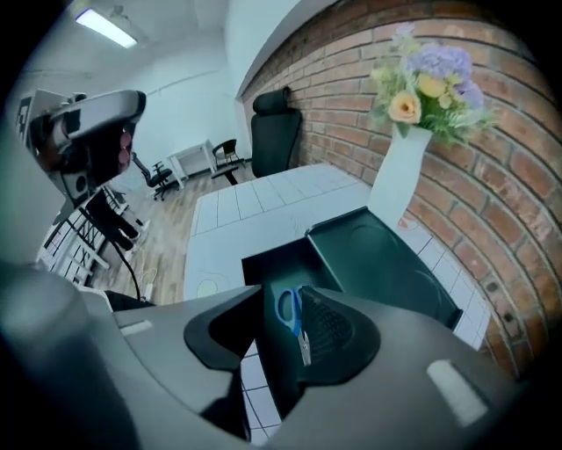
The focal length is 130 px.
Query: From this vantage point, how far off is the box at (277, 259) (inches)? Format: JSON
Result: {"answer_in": 9.1}
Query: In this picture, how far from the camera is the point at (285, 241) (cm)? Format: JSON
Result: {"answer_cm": 30.0}
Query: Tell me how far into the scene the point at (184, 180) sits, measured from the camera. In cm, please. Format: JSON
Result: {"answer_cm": 298.2}
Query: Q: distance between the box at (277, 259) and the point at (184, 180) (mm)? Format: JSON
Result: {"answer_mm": 3955}
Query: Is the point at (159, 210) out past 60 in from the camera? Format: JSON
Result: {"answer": true}
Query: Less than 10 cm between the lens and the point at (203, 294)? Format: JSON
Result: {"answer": false}
